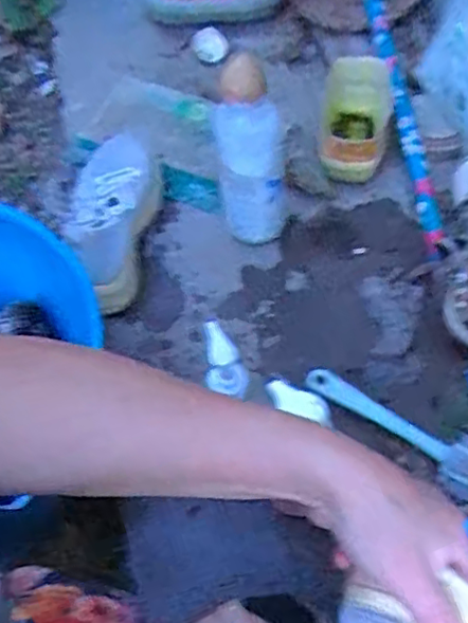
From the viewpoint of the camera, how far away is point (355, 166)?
0.81m

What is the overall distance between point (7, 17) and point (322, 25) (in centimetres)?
50.0

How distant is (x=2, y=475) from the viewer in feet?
0.92

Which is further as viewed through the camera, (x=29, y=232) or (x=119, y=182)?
(x=119, y=182)

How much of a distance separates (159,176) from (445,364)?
0.41 m

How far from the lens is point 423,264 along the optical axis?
731mm

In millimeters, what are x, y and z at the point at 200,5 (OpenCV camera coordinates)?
(-38, -399, 1010)

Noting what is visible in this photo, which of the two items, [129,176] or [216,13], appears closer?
[129,176]

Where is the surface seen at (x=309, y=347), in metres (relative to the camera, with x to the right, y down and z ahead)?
(0.081, 0.041, 0.697)

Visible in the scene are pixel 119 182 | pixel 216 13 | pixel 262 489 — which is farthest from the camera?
pixel 216 13

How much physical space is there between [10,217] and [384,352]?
0.39 metres

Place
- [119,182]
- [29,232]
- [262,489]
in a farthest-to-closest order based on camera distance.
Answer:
[119,182] > [29,232] > [262,489]

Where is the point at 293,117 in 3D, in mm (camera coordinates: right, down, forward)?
(85, -248, 949)

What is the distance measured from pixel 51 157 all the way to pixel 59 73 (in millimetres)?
222

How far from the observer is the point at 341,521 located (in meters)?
0.29

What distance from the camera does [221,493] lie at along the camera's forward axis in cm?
30.1

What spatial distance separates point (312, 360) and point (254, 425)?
0.40 metres

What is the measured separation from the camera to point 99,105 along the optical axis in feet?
3.06

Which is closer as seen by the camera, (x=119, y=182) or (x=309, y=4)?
(x=119, y=182)

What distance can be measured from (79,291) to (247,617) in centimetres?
38.3

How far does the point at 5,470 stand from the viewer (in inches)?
11.01

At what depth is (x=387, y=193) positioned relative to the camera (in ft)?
2.78

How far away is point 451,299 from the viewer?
58.8 cm
